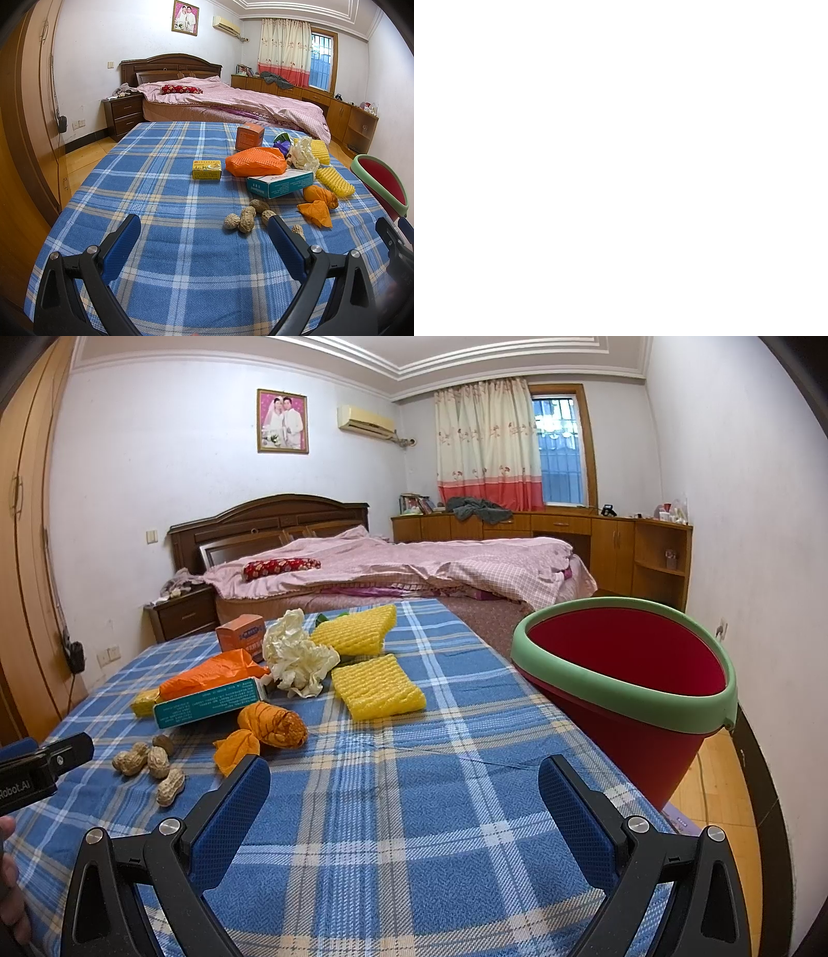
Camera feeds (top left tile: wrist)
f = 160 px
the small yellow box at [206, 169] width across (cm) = 4
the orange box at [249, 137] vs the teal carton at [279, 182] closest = teal carton
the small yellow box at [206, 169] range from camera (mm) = 224
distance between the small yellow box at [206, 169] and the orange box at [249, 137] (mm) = 120
